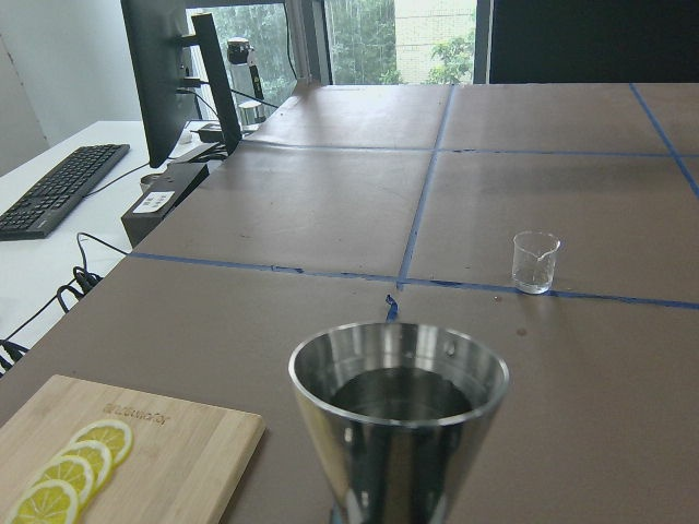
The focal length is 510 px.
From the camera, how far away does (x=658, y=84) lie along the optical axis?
1137 millimetres

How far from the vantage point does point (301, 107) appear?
121.4 centimetres

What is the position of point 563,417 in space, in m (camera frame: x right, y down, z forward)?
(0.190, 0.136, 0.453)

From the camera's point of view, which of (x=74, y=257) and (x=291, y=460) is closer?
(x=291, y=460)

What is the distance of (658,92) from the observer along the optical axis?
1098mm

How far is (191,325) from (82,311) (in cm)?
15.4

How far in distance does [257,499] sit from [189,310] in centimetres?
27.5

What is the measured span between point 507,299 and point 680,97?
0.799m

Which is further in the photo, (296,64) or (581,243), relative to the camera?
(296,64)

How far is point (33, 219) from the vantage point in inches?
40.54

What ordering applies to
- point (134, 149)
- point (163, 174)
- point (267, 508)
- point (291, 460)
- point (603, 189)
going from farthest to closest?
point (134, 149) > point (163, 174) > point (603, 189) > point (291, 460) > point (267, 508)

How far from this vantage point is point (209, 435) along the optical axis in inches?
17.61

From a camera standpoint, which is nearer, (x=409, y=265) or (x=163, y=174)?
(x=409, y=265)

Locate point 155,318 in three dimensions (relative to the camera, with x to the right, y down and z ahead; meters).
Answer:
(-0.235, 0.065, 0.614)

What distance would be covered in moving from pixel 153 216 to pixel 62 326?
12.98 inches

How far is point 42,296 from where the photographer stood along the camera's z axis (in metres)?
0.838

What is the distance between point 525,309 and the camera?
573 mm

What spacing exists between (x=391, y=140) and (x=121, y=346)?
0.644 meters

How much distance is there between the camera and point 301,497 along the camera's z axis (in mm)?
412

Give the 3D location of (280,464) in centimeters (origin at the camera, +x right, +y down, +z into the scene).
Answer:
(-6.0, 17.2, 43.8)

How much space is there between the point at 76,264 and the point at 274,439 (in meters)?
0.638

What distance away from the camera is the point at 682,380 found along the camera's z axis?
1.559 feet

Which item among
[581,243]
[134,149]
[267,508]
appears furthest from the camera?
[134,149]
